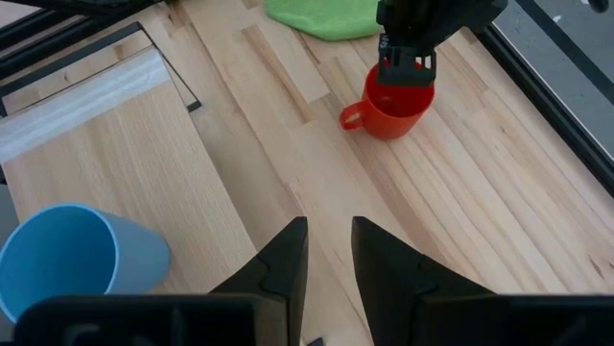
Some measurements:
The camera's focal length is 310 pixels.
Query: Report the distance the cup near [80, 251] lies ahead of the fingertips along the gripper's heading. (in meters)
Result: 0.12 meters
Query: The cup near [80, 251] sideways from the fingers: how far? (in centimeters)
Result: 20 centimeters to the left
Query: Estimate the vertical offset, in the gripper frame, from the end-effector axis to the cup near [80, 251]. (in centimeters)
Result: 9 centimeters down
